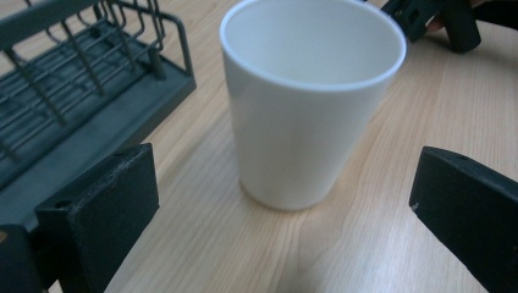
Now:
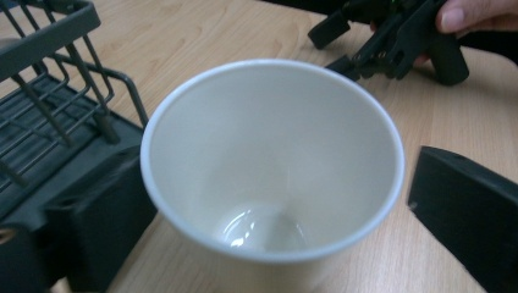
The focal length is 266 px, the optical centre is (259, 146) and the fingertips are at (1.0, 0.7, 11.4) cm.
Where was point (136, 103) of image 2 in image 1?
[183, 46]
